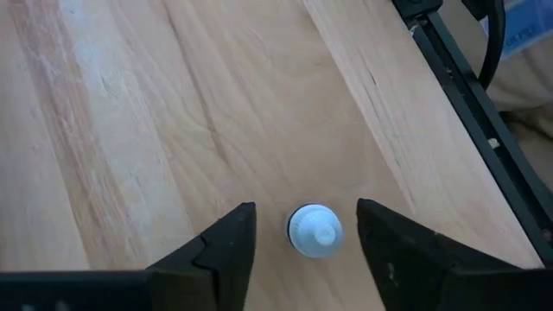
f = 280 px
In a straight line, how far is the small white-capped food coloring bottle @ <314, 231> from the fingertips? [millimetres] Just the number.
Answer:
26
